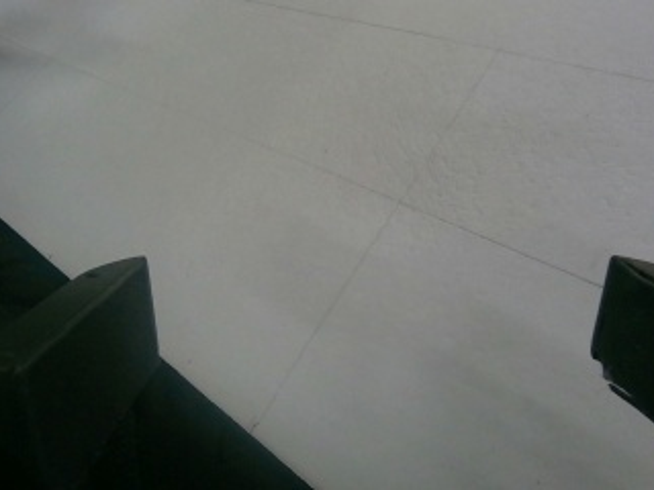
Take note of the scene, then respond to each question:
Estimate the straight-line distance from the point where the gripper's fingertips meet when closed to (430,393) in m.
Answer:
0.07

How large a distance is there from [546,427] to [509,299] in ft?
0.14

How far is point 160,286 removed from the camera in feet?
0.69

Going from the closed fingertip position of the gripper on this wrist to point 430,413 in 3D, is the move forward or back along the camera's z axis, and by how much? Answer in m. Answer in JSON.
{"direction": "forward", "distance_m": 0.040}

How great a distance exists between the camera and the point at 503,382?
0.15 metres

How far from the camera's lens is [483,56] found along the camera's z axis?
0.693ft

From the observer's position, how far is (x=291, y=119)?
232mm

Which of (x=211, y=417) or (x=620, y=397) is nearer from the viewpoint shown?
(x=620, y=397)

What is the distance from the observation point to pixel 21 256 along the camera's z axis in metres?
0.26

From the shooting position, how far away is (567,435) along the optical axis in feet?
0.45

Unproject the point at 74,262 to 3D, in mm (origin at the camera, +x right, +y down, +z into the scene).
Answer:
(-133, 9, 235)

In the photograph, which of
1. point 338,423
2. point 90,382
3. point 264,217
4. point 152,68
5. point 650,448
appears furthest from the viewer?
point 152,68

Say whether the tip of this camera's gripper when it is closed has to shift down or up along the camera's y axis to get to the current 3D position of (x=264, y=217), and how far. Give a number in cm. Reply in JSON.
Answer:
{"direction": "up", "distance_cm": 1.9}

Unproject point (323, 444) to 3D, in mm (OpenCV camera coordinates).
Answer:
(-1, 71, 159)

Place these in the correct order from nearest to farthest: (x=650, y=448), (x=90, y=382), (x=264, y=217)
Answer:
(x=90, y=382) → (x=650, y=448) → (x=264, y=217)

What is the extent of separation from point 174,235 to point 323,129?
9.1 cm

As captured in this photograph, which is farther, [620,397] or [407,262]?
[407,262]

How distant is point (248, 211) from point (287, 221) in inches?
0.88

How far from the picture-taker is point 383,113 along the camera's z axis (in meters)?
0.21

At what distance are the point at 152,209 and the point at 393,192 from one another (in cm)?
12.8

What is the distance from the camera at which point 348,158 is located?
210mm

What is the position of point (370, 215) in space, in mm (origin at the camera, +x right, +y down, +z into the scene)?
(19, -13, 193)

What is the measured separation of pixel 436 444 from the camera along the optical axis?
0.15 m

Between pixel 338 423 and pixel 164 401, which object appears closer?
pixel 338 423

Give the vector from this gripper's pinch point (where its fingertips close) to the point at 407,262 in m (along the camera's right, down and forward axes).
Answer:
(0.022, 0.001, 0.066)

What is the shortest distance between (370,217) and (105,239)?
14.3 cm

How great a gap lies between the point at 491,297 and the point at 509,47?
125 mm
